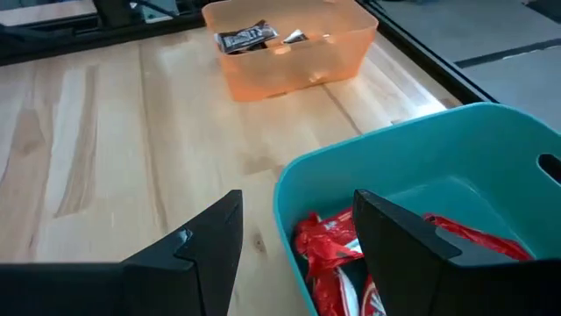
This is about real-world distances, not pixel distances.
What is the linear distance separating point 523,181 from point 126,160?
35.0 centimetres

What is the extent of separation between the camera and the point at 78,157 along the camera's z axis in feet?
0.946

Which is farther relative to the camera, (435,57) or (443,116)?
(435,57)

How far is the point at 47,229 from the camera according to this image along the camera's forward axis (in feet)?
0.788

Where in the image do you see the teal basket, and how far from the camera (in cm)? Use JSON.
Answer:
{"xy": [421, 158], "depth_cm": 23.2}

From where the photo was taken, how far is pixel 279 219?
0.515ft

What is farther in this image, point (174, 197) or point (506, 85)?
point (506, 85)

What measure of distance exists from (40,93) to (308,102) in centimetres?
33.4

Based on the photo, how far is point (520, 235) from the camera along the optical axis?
0.732ft

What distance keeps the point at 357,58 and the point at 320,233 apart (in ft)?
0.770

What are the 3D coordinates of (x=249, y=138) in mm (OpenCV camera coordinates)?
(-31, -18, 302)

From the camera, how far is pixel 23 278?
1.36 inches

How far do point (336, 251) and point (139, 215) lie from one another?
0.564 ft

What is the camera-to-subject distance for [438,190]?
0.252 m

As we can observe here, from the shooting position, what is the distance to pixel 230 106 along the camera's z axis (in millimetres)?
333

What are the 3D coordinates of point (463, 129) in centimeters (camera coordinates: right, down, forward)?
(14.6, -2.0, 22.4)

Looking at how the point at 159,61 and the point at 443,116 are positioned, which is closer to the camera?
the point at 443,116

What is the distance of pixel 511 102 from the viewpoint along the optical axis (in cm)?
153.4
